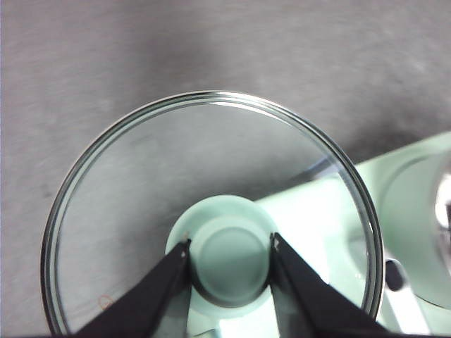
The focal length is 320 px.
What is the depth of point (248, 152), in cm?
38.8
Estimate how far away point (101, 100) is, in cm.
38.8
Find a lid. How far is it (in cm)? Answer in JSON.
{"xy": [188, 148], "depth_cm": 38.5}
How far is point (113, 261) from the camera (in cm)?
35.3
